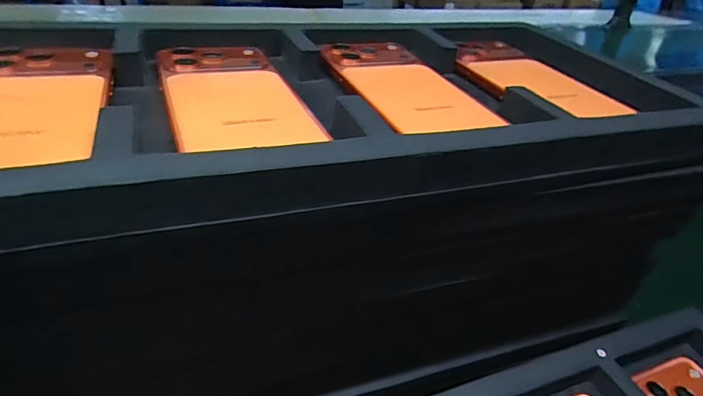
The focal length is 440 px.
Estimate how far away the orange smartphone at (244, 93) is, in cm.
26.4
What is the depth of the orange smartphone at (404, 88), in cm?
30.0
